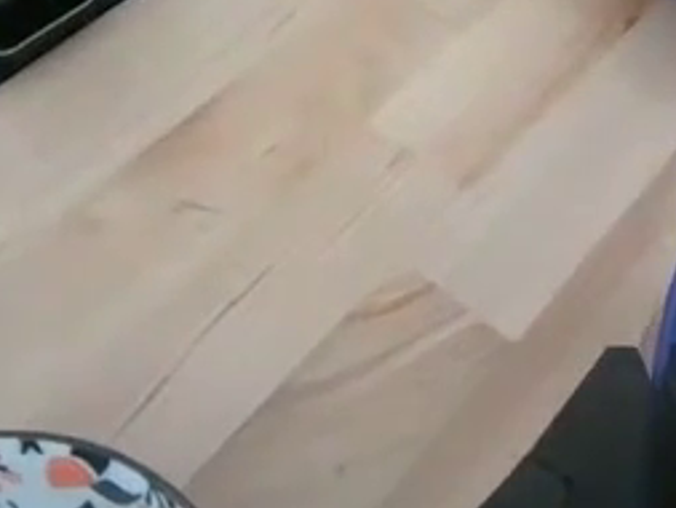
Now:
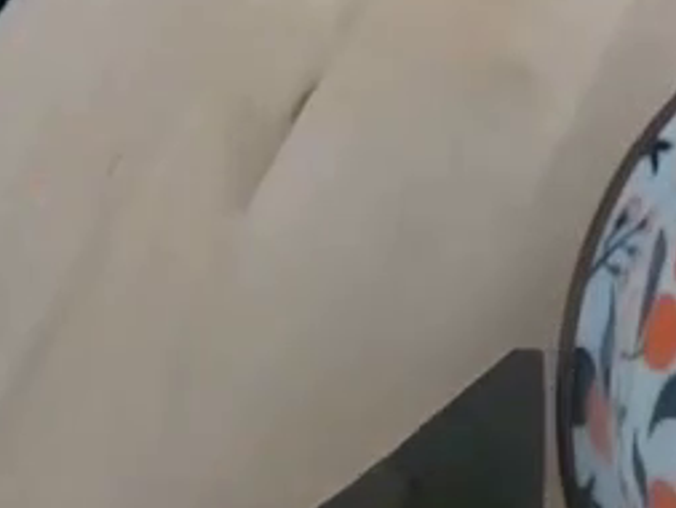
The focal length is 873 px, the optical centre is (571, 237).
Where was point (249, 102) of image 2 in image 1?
out of view
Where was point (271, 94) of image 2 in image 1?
out of view
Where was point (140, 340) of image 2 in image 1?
out of view
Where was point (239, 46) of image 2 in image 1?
out of view
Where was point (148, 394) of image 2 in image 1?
out of view
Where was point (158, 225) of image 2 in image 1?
out of view
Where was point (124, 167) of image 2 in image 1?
out of view
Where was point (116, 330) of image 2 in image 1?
out of view
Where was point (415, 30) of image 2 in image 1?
out of view
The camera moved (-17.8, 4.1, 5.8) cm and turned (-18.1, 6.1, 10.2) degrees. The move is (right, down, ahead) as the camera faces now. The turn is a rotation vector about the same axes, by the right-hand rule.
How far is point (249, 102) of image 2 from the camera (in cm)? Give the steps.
In image 1: out of view, so can't triangulate
Depth by eye ≈ 16.0 cm
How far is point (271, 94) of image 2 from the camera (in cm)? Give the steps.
In image 1: out of view, so can't triangulate
Depth by eye ≈ 16.1 cm
